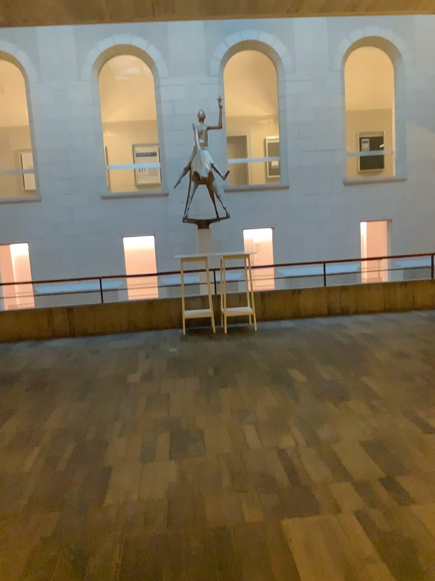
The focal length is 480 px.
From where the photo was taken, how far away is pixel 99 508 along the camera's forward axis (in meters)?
2.76

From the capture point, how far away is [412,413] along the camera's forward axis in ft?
12.5

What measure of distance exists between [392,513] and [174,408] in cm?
211

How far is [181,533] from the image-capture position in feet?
8.18

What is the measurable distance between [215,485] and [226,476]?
12cm

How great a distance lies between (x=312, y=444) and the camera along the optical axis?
3.39 m

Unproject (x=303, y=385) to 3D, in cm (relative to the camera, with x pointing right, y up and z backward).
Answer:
(83, -97, -458)

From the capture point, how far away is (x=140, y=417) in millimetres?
4070

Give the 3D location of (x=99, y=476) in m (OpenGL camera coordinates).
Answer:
(-0.76, -1.25, -3.13)

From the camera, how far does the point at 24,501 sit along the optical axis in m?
2.89

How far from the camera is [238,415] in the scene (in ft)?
13.0

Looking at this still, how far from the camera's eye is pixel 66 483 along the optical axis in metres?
3.06

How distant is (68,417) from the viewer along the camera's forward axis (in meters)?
4.16

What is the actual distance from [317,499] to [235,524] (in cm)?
51

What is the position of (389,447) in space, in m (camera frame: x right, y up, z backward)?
(1.19, -1.11, -3.30)
